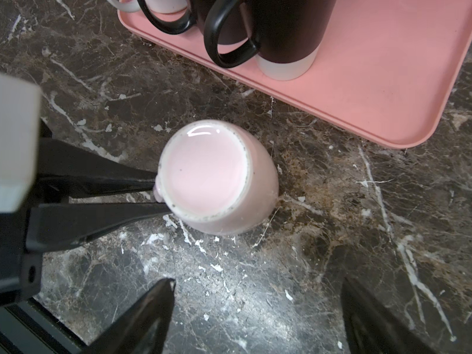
1. Would the part of the pink tray at (375, 85) survive a crop that discards the right half of the image? Format: JSON
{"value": "no"}
2. Suppose a robot drags the pink tray at (375, 85) a little to the right. Relative to the image, is that toward the centre or away from the centre? Format: JSON
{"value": "away from the centre"}
